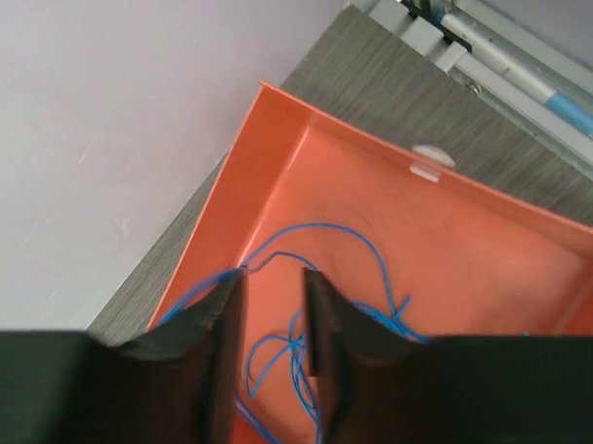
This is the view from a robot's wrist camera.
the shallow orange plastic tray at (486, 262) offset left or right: right by 11.0 cm
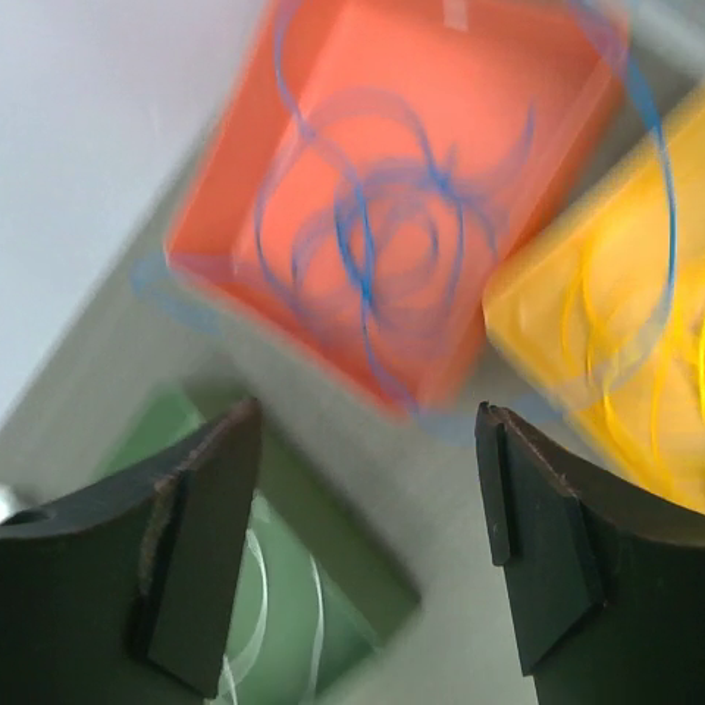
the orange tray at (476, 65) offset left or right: right by 5.4 cm
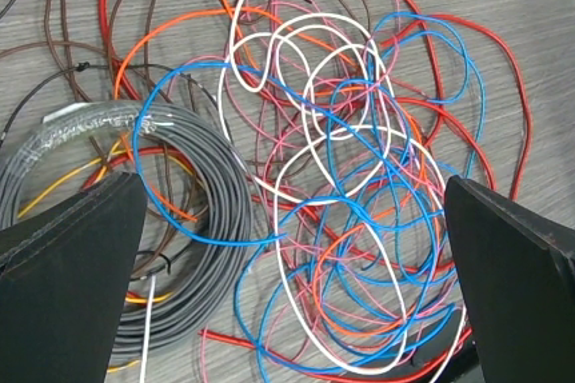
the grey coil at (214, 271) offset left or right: left by 4.1 cm
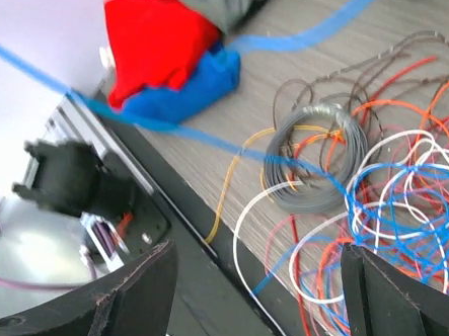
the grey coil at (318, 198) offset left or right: right by 5.3 cm
